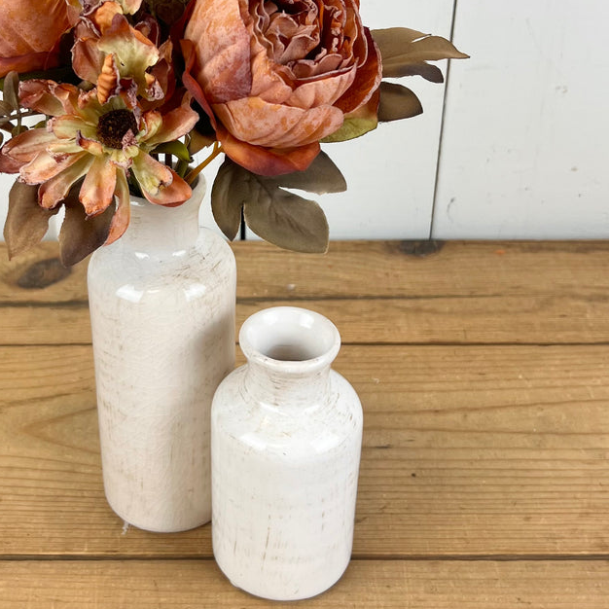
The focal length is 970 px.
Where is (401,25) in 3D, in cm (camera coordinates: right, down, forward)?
(10, -29, 99)

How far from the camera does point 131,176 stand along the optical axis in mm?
555

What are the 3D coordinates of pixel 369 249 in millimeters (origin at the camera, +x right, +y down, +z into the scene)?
(68, -59, 1035)

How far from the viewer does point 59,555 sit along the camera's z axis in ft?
2.18

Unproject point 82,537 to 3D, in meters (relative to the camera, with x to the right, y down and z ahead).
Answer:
(-0.15, 0.16, 0.68)

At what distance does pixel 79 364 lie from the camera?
33.2 inches

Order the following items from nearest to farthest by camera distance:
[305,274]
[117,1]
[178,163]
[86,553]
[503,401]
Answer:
[117,1]
[178,163]
[86,553]
[503,401]
[305,274]

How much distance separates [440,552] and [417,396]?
0.17m

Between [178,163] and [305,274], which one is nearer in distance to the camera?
[178,163]

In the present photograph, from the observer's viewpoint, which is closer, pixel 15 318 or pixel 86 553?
pixel 86 553

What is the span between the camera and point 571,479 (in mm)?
754

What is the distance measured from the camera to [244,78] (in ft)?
1.46

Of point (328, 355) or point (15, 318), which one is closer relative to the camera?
point (328, 355)

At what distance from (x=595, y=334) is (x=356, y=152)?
31cm

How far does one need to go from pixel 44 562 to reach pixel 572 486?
0.38 metres

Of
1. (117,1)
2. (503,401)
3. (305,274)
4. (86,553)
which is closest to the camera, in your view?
(117,1)

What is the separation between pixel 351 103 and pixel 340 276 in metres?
0.51

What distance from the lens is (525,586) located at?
66 cm

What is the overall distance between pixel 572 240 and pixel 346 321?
31 centimetres

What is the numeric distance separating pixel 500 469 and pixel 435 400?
0.29ft

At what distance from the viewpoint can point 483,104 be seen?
40.0 inches

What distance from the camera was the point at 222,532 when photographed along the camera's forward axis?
64cm

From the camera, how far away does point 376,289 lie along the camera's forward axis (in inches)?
38.0
